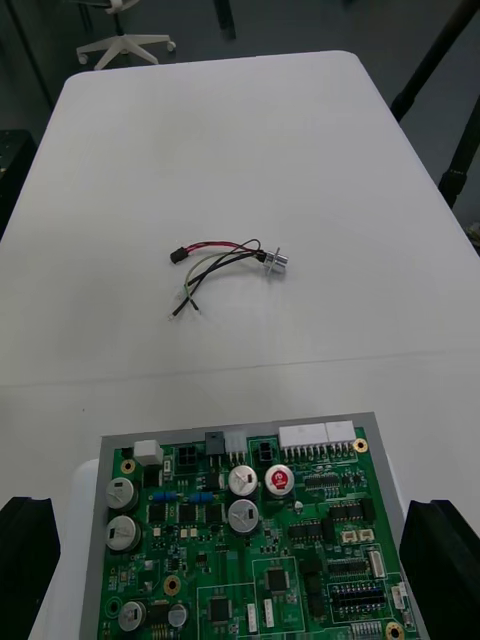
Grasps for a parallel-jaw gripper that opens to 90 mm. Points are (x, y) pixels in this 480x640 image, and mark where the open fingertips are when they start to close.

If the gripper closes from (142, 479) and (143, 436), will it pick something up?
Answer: Yes

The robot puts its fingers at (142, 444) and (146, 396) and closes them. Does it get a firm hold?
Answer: No

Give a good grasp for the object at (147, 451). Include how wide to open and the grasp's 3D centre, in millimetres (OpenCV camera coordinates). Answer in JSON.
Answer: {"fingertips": [[149, 481], [153, 432]], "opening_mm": 32, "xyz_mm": [-55, 90, 260]}

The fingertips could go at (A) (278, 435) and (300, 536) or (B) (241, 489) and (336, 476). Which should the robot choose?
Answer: A

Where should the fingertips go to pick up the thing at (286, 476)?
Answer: [[270, 456], [289, 515]]

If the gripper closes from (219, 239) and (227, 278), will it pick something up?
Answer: Yes

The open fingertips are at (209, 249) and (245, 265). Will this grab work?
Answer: No

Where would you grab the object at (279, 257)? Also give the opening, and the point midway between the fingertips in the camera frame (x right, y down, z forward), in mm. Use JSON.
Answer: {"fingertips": [[226, 237], [235, 278]], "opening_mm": 85, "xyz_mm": [-5, -93, 572]}

